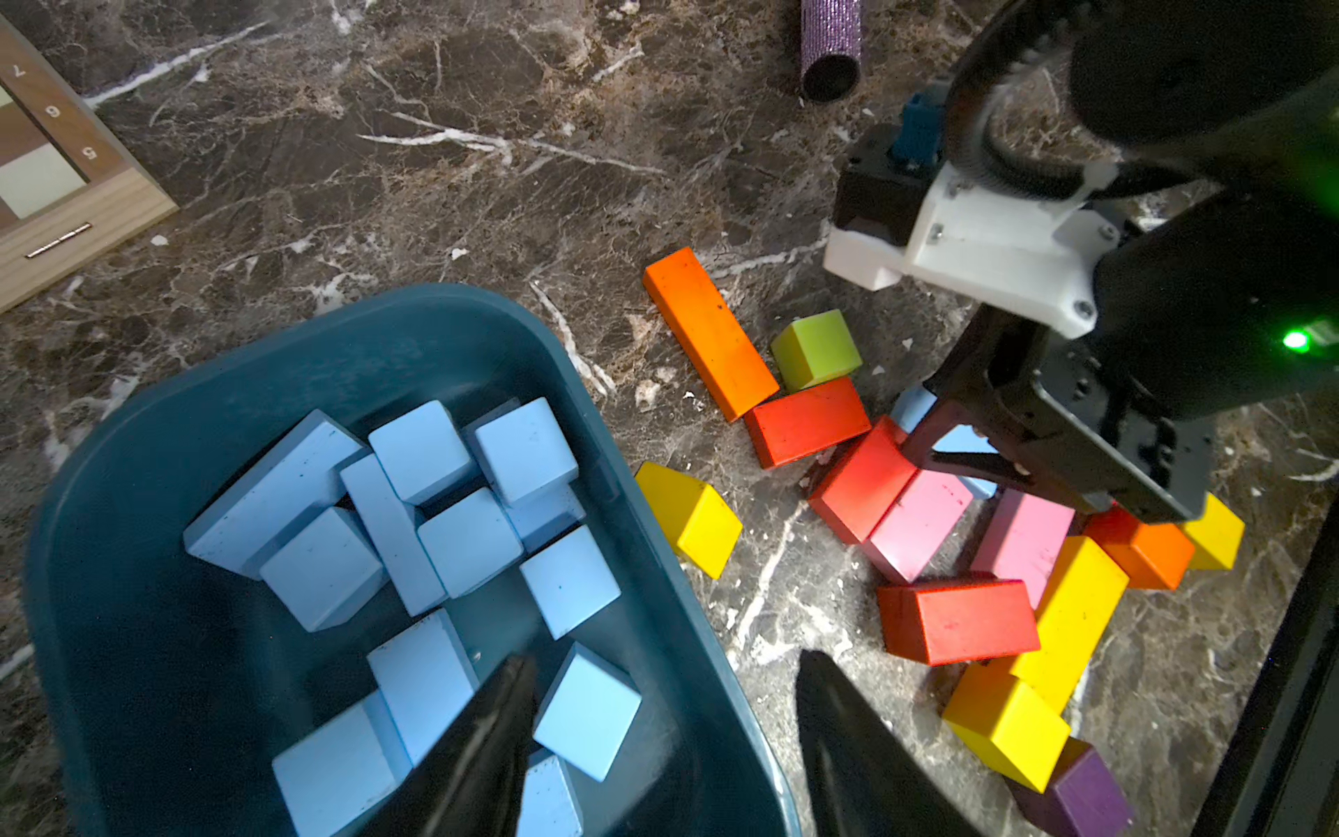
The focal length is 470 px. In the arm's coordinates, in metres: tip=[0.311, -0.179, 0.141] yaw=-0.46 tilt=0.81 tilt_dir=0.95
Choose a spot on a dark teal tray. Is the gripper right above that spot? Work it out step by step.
Dark teal tray: at (144, 434)
Spot straight below the gripper: (613, 620)
Error right in the picture: about -0.156 m
Error up in the picture: about 0.059 m
Picture right, in the arm's axes = (cos(yaw), sin(yaw)) = (cos(-0.46), sin(-0.46)) = (0.896, -0.444)
Picture up, in the arm's axes = (-sin(yaw), cos(yaw)) = (0.444, 0.896)
Move = error right * picture right + error up * picture up = -0.156 * (0.896, -0.444) + 0.059 * (0.444, 0.896) = (-0.114, 0.122) m
New position = tip + move = (0.311, -0.179) + (-0.114, 0.122) = (0.197, -0.057) m
Distance to move = sqrt((-0.114)^2 + 0.122^2) = 0.167 m
Lined up (within 0.02 m)? 0.167 >= 0.02, so no
